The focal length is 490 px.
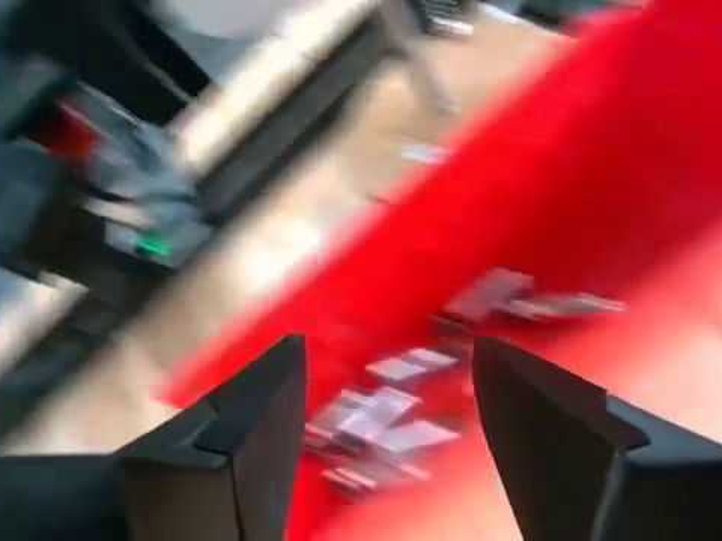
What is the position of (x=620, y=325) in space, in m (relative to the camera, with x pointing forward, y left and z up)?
(0.235, -0.124, -0.026)

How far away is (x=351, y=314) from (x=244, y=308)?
0.477ft

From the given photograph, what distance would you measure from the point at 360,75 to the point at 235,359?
10.48 inches

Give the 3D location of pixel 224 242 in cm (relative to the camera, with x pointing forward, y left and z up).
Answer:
(40.1, 11.2, 2.3)

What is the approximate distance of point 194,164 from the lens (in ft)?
1.510

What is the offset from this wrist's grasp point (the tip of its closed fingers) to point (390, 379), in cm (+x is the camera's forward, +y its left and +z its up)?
(15.8, -0.7, -4.0)

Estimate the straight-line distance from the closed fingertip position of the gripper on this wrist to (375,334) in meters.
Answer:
0.147

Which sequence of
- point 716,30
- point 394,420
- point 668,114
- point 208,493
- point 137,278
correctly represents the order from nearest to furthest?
point 208,493
point 716,30
point 668,114
point 394,420
point 137,278

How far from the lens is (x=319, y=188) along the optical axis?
37.1cm

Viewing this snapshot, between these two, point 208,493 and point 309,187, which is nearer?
point 208,493

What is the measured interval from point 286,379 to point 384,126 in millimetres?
305

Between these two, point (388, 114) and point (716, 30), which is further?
point (388, 114)

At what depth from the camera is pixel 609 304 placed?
239 millimetres

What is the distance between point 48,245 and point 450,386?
29.7 cm

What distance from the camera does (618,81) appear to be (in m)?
0.216

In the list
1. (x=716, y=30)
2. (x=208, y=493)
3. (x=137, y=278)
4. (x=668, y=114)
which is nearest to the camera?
(x=208, y=493)

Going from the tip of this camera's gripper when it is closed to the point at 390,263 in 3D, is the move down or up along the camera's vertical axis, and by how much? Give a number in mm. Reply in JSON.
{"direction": "up", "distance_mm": 23}

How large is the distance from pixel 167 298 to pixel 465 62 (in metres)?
0.299

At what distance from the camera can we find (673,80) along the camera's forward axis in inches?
8.12

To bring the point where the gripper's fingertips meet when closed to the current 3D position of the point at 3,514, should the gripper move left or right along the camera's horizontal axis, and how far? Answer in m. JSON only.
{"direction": "left", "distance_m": 0.035}

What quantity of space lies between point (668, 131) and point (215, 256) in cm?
31.8

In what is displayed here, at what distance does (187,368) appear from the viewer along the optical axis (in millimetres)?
224

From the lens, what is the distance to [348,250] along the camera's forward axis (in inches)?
8.51

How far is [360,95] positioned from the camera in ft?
1.266

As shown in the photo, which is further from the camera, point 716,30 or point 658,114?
point 658,114

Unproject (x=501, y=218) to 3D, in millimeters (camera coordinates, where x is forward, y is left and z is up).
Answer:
(243, -69, 26)

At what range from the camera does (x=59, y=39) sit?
2.185 ft
